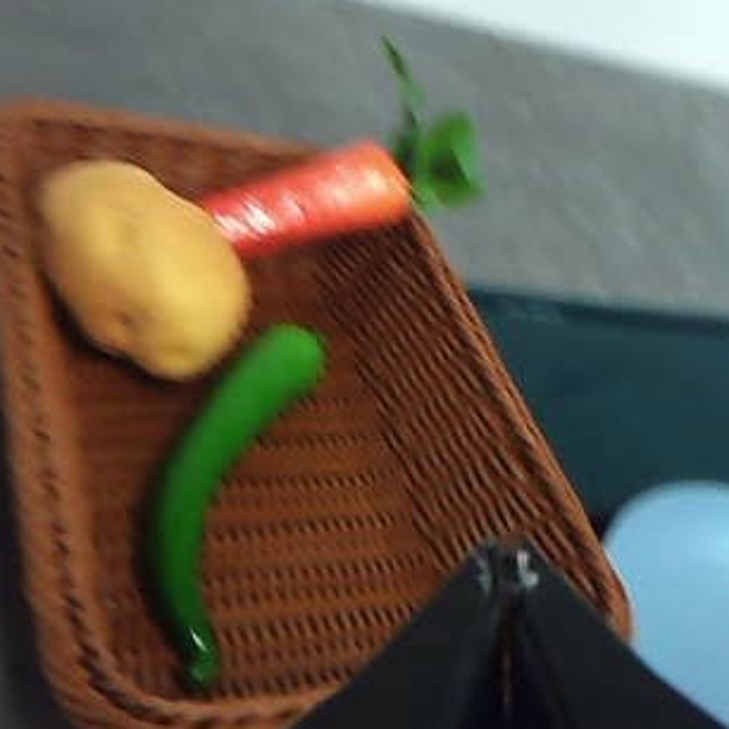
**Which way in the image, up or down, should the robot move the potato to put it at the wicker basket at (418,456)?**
Down.

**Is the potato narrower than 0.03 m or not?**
No.

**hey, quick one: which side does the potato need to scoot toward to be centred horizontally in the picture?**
Right.

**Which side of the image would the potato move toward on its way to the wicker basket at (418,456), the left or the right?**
Right.

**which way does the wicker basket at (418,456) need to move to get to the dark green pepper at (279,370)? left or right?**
Left.

